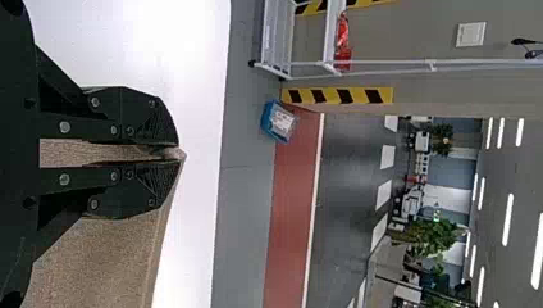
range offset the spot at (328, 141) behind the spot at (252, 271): 1.15 meters
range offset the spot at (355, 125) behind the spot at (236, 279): 2.18 meters
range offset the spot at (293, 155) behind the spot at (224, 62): 2.05 meters
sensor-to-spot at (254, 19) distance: 1.76 meters
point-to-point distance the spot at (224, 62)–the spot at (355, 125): 3.89 meters
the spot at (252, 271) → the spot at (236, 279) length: 0.20 meters
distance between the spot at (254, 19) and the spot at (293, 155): 1.15 meters
